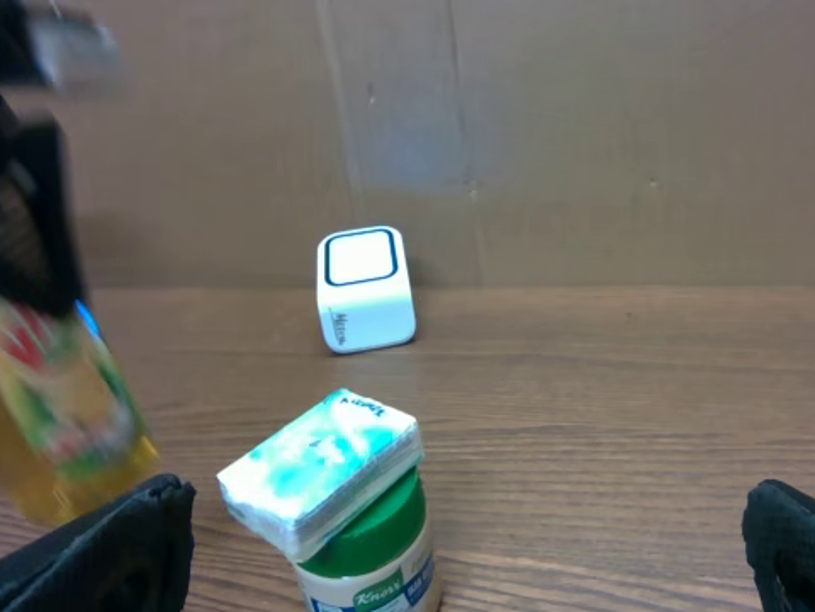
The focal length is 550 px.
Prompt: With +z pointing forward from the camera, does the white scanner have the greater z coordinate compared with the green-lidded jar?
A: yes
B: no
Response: A

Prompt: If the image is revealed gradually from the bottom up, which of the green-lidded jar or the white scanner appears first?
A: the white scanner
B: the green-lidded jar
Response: B

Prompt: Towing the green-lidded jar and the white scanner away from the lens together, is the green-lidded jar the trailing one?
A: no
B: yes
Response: B

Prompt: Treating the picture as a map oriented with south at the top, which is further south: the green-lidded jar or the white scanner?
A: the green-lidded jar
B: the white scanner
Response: B

